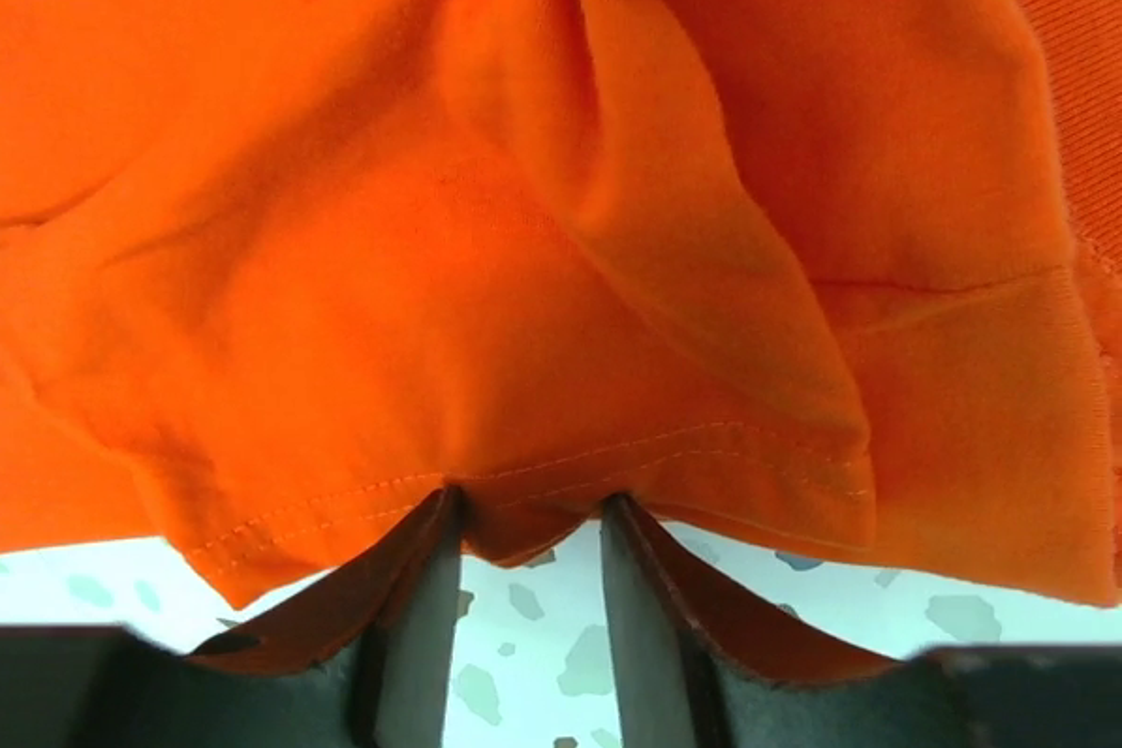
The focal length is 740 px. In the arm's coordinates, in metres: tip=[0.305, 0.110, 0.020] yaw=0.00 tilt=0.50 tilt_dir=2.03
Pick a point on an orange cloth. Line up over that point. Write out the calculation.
Orange cloth: pixel (301, 243)
Going straight down, the gripper lands at: (528, 508)
Offset right in the picture ≈ -0.043 m
Offset up in the picture ≈ 0.051 m
Picture right, in the arm's axes = (cos(yaw), sin(yaw)) = (cos(0.00), sin(0.00)) = (1.000, 0.000)
Picture up, in the arm's axes = (-sin(yaw), cos(yaw)) = (0.000, 1.000)
Move = offset right * picture right + offset up * picture up = -0.043 * (1.000, 0.000) + 0.051 * (0.000, 1.000) = (-0.043, 0.051) m
Goal = tip + move = (0.305, 0.110) + (-0.043, 0.051) = (0.262, 0.161) m
Length of the move = sqrt((-0.043)^2 + 0.051^2) = 0.067 m
Lined up before the move (within 0.02 m)? 0.067 >= 0.02, so no
